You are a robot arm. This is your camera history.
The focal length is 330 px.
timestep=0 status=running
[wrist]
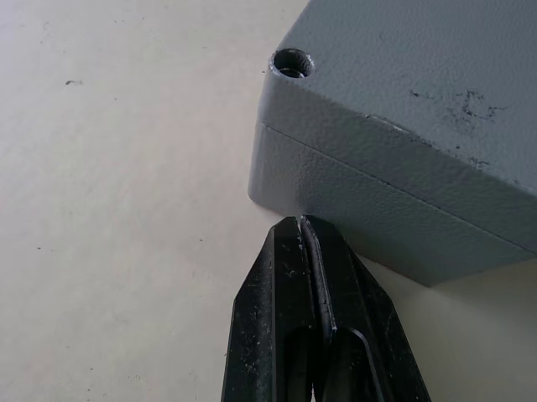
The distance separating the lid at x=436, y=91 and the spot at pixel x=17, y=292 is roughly 4.5 in.
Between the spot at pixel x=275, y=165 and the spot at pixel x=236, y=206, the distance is 1.4 in.
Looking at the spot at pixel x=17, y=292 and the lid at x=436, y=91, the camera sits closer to the lid at x=436, y=91.
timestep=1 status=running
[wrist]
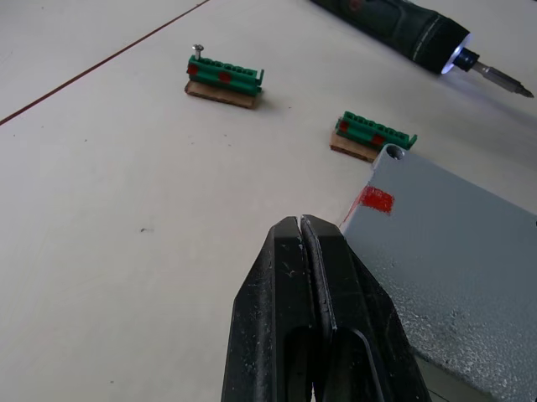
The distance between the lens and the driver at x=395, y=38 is 11.6 in.
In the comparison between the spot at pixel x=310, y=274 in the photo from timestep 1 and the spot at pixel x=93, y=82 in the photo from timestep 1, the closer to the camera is the spot at pixel x=310, y=274 in the photo from timestep 1.
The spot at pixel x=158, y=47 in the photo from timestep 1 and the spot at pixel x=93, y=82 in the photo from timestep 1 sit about 2.3 in from each other.
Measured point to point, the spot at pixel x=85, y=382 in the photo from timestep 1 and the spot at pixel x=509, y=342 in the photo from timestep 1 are 5.5 in apart.
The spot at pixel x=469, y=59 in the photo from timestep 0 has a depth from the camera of 2.6 in.
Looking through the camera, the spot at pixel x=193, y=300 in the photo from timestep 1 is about 5.5 in away.
